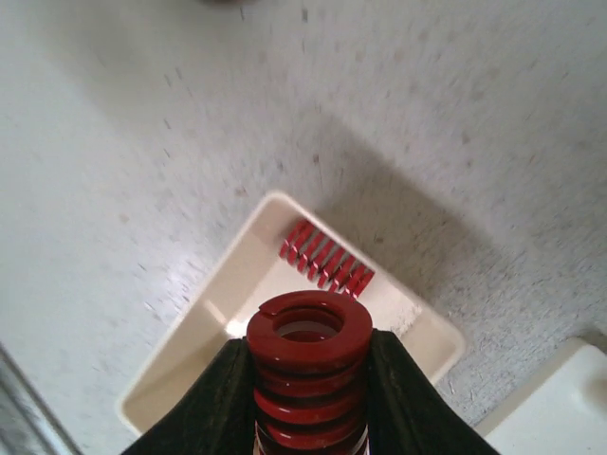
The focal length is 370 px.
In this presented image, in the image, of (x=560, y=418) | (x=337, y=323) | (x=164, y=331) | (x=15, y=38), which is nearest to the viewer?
(x=337, y=323)

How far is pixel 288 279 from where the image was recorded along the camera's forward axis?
23.7cm

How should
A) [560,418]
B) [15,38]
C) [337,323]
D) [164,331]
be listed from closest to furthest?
[337,323], [560,418], [164,331], [15,38]

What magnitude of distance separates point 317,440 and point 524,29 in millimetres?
238

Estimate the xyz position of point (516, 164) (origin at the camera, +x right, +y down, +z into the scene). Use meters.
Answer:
(0.124, -0.035, 0.209)

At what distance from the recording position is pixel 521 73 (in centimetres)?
20.9

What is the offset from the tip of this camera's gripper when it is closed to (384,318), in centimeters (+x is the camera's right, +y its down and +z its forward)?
(5.0, 2.3, 12.9)

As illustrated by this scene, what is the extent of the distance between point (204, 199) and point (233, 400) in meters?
0.19

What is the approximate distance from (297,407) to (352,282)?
12.3cm

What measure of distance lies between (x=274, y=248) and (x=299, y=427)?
0.15 metres

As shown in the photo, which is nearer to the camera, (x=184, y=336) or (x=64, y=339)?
(x=184, y=336)

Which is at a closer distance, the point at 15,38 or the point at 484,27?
the point at 484,27

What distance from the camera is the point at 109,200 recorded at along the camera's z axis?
0.863 ft

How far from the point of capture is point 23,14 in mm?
282

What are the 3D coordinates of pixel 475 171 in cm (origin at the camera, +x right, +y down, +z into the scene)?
(10.2, -3.2, 21.4)

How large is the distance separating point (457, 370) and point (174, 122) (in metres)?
0.24

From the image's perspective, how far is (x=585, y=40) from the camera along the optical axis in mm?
202

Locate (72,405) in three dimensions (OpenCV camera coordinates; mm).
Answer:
(-172, 135, 275)

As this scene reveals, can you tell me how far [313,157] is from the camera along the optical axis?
23.3 centimetres

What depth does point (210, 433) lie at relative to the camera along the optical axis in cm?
6.1

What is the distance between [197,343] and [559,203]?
9.09 inches

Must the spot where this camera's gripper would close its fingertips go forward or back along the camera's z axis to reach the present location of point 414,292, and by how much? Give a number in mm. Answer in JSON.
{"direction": "forward", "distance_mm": 126}

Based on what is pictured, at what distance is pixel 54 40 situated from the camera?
0.904 feet

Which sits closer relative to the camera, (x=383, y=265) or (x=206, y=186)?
(x=383, y=265)

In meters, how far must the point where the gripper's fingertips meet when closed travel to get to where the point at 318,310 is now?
0.01

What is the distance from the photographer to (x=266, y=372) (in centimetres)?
8.4

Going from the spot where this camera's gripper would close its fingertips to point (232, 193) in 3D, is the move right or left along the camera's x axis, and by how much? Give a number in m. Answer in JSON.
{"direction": "left", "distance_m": 0.046}
